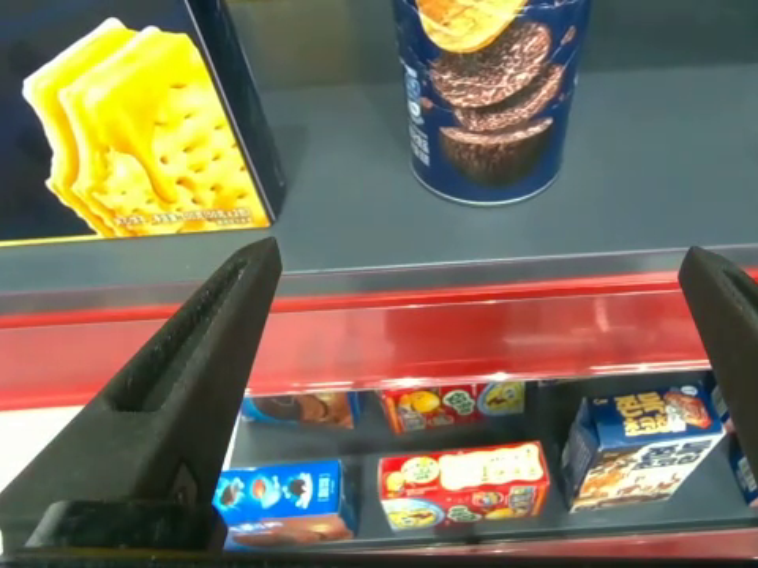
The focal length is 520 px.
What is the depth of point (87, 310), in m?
0.196
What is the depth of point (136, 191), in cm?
19.1
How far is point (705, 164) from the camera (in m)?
0.222
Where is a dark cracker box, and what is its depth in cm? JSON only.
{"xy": [92, 119], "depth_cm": 16.7}
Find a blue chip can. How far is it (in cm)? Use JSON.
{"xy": [487, 95], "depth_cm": 17.0}
